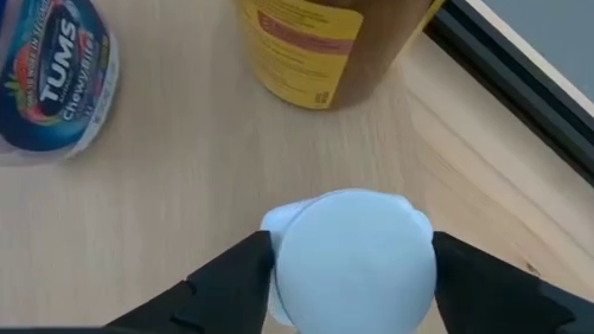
> Camera-to-white-capped bottle near (352,268) range?
roughly 9.1 centimetres
> Camera-to-point (174,325) range?
roughly 5.8 centimetres
> Camera-to-point (243,120) range?
roughly 17.8 centimetres
> Camera-to-point (306,126) range?
roughly 17.8 centimetres
> Camera-to-point (75,37) range?
roughly 13.9 centimetres
> Camera-to-point (212,145) range?
roughly 17.6 centimetres
> Compute the norm of the vector from the white-capped bottle near (352,268) to point (347,130).
roughly 9.7 centimetres
> Distance between point (306,126) and point (212,145) please
roughly 4.3 centimetres
